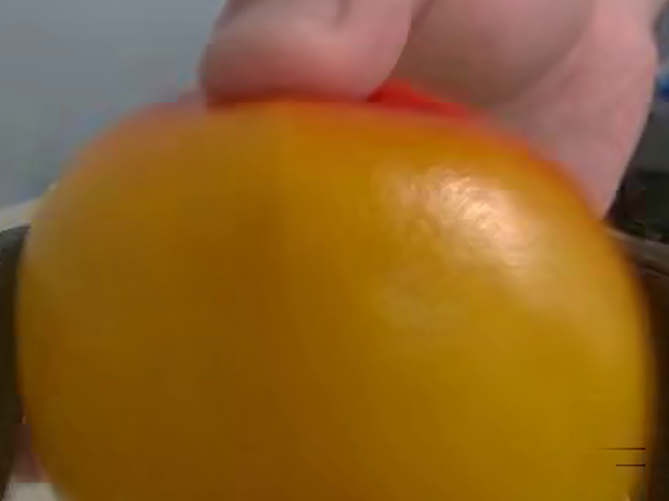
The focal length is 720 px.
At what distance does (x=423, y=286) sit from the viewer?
0.209ft

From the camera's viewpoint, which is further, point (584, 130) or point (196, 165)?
point (584, 130)

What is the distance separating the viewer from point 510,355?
0.065 metres

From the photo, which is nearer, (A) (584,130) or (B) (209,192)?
(B) (209,192)

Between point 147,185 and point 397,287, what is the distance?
0.026 metres

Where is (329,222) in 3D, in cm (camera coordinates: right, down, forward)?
(-0.1, -0.3, 6.3)

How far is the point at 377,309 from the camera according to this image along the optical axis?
6.3 centimetres

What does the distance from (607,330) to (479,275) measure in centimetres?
1.5

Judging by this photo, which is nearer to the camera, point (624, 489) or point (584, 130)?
point (624, 489)

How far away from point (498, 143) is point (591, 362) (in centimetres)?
2.3

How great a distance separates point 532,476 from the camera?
0.066 m

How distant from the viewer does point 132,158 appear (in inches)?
2.86

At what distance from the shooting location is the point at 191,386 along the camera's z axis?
0.211ft

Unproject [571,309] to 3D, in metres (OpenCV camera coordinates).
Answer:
(0.021, 0.005, 0.069)

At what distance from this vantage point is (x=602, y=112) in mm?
174

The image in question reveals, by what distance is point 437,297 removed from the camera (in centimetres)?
6.4

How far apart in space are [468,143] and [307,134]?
0.016 metres

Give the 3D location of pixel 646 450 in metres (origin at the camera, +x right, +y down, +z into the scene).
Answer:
(0.031, 0.020, 0.079)

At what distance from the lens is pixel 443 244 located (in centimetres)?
6.5
